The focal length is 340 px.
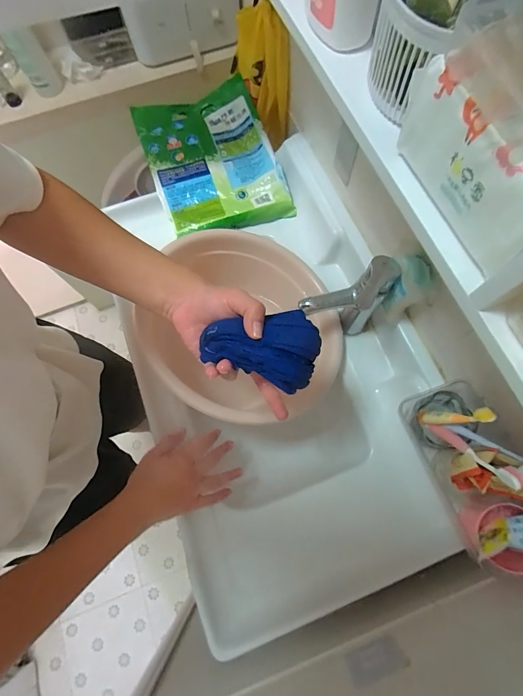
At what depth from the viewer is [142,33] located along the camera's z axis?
0.72 m

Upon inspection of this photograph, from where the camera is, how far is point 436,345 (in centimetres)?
54.0

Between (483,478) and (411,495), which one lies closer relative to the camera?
(483,478)

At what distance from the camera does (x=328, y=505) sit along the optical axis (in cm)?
56.0

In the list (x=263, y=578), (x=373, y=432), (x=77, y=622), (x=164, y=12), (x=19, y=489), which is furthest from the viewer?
(x=77, y=622)

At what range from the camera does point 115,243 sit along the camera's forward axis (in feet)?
1.20

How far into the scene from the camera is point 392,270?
481 mm

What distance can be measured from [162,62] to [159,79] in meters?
0.03

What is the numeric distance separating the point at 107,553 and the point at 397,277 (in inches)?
20.57

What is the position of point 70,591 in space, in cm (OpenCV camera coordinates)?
(-21.6, 27.6, 38.0)

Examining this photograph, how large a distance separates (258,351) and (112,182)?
67.4 cm

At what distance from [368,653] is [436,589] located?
0.457 feet

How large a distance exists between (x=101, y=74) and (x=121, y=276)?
2.317 ft

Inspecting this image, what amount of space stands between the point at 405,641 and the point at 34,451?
486 mm

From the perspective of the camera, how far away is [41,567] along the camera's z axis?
1.225 feet

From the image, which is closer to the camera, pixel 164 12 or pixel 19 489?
pixel 19 489

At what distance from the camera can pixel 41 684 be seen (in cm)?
111.3

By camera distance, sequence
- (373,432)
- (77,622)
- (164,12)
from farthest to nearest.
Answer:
(77,622) > (164,12) > (373,432)

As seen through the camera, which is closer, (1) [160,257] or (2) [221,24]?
(1) [160,257]

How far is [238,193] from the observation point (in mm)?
706

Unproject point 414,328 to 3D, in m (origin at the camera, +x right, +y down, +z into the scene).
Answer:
(0.258, -0.034, 0.568)

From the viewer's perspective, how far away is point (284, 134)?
2.384 feet

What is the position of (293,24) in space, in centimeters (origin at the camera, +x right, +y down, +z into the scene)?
(3.6, -35.7, 37.0)
